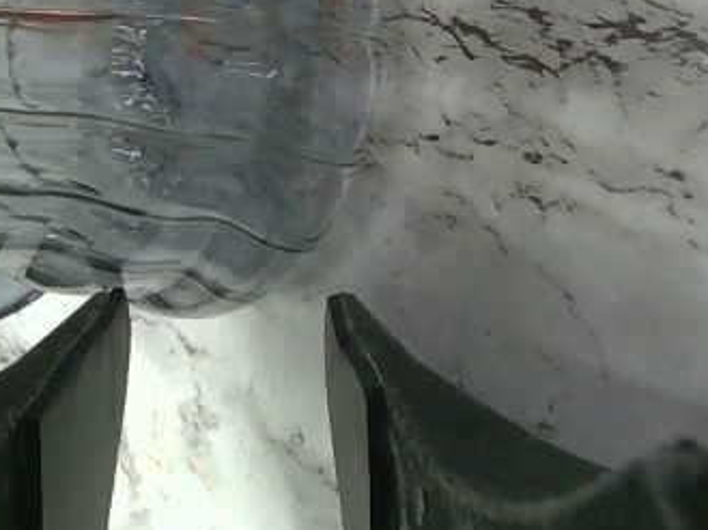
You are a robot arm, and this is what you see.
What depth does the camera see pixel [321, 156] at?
5.8 in
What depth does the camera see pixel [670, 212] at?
4.7 in
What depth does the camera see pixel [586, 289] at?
5.1 in
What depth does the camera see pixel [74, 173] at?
4.8 in
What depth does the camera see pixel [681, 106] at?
4.6 in
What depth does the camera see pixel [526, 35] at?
5.2 in
